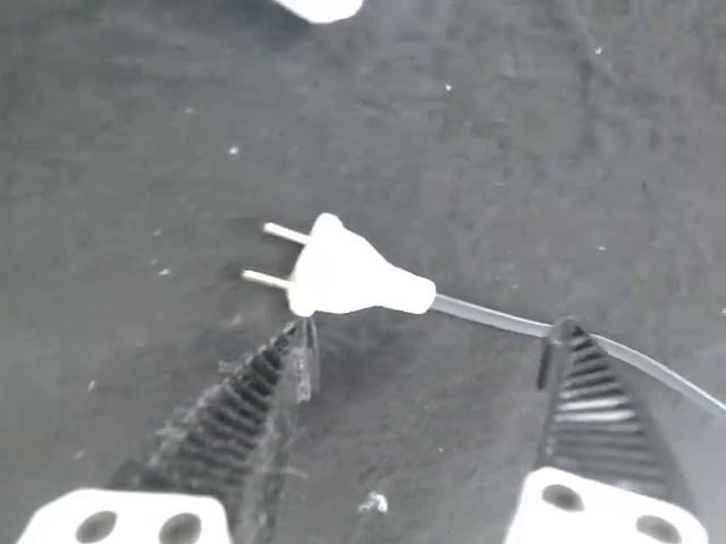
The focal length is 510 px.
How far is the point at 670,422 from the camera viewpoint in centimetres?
22.2

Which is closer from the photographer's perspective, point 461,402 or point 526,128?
point 526,128

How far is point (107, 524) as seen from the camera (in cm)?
7.3

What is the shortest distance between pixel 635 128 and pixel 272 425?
0.126 metres

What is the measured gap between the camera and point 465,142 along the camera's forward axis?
0.427 ft

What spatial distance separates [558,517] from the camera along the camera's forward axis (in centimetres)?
7.1

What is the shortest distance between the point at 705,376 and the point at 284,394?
19.5 cm

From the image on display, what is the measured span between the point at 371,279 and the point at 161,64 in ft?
0.221

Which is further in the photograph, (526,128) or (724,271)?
(724,271)

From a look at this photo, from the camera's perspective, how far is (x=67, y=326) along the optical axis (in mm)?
119

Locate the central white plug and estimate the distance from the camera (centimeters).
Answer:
[342,273], 12.6 centimeters

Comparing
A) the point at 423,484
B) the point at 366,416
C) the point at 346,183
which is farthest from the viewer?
the point at 423,484

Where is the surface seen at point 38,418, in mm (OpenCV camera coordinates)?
(-78, 38, 126)

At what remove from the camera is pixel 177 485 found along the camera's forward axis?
0.080 meters

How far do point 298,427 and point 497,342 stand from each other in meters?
0.068

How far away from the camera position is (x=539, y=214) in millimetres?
148

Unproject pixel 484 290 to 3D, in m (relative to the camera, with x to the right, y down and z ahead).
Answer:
(0.038, 0.008, 0.154)

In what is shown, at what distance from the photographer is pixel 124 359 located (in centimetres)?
12.7
